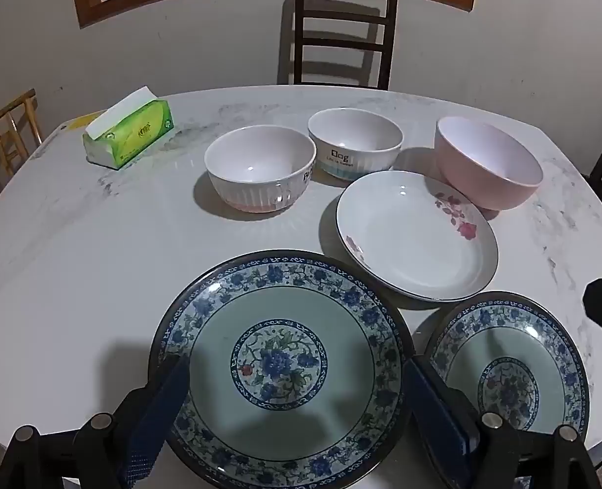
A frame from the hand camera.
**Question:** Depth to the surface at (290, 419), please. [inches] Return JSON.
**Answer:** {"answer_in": 7.3}

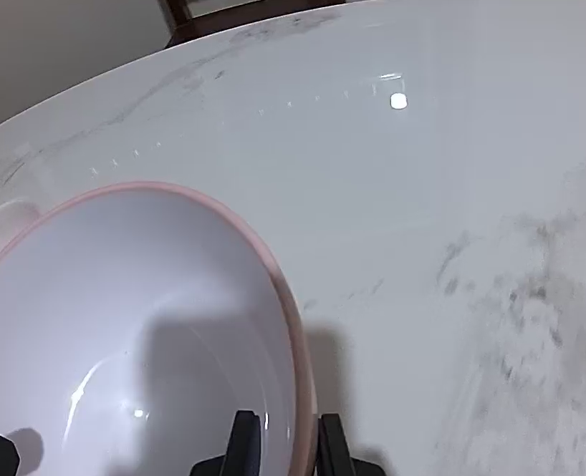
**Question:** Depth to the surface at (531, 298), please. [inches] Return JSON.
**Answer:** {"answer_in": 7.8}

